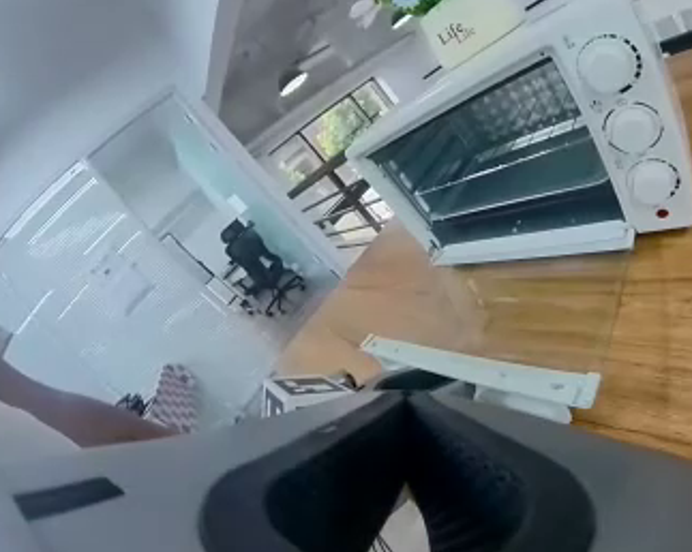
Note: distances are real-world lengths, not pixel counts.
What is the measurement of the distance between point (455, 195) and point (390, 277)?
0.30 meters

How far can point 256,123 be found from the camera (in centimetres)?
434.4

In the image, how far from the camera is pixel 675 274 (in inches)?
9.04

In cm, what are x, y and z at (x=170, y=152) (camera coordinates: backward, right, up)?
(-288.7, -172.0, 111.7)

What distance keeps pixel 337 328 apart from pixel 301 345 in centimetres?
14.3

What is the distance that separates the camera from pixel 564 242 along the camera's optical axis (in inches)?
14.03

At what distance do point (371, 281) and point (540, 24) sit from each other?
645 mm

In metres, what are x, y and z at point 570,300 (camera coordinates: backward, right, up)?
(-0.325, 0.262, -0.036)

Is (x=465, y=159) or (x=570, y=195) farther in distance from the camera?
(x=465, y=159)

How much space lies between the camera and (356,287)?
0.83 metres

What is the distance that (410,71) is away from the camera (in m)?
5.06

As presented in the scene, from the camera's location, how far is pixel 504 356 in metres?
0.36

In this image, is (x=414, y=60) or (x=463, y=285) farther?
(x=414, y=60)

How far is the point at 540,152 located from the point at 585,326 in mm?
207

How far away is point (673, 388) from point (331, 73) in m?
5.61

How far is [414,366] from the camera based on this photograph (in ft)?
1.22

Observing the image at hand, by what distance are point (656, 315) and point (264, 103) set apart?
5070 mm

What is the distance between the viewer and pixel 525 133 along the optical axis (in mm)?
302

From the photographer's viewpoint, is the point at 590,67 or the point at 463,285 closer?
the point at 590,67

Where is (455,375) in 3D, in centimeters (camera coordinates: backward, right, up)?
(-30.8, 10.6, -10.2)

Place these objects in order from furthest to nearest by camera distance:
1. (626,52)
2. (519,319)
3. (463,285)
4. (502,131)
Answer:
(463,285), (519,319), (502,131), (626,52)

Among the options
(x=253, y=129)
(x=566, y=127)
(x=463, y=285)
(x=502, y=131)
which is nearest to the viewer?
(x=566, y=127)

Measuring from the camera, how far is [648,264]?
0.26m
